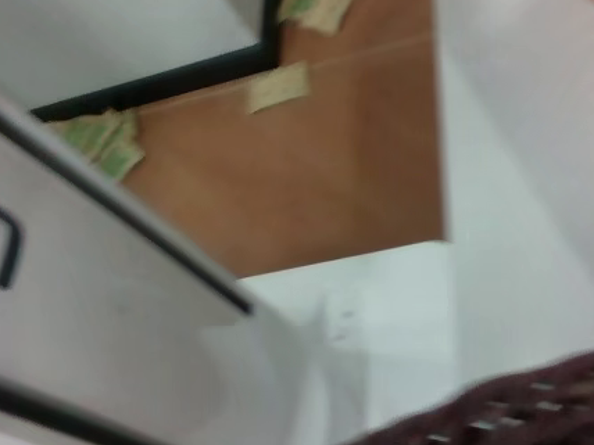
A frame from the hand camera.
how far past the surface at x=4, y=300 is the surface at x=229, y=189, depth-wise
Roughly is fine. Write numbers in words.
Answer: Ninety-four centimetres
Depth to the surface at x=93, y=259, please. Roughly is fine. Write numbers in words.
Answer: Fifty-seven centimetres
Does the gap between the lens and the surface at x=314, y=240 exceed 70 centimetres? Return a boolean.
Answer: True
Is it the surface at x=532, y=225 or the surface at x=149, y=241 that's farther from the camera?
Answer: The surface at x=149, y=241
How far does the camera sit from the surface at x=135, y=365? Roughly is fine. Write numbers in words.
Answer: Fifty-nine centimetres
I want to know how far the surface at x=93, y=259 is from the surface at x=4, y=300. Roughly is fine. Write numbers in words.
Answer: Eight centimetres
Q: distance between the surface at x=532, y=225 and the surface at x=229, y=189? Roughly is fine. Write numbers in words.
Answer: One hundred sixteen centimetres
